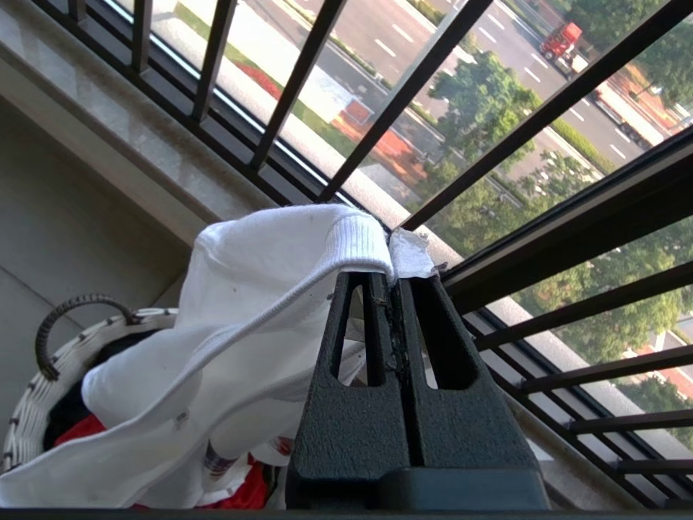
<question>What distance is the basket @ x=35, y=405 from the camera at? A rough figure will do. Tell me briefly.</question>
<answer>51 cm.</answer>
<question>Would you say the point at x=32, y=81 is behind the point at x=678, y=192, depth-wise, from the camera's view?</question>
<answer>Yes</answer>
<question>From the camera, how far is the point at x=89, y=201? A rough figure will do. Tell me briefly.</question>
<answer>It's 82 cm away.</answer>
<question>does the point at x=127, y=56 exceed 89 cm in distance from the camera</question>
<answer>No</answer>
